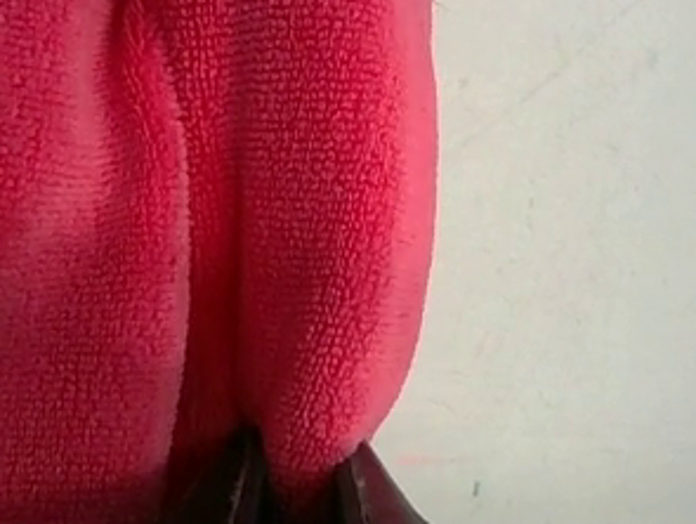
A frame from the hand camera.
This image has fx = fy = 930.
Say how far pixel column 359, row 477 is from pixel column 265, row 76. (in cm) roughly 5.5 centimeters
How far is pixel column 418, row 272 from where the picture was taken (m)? 0.136 meters.
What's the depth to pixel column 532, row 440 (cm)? It's about 26.8 centimeters away.
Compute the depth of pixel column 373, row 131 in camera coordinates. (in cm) 12.7 centimeters or so.
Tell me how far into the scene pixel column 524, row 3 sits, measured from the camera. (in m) I'd say 0.238 meters.
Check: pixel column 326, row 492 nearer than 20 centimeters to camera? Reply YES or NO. YES
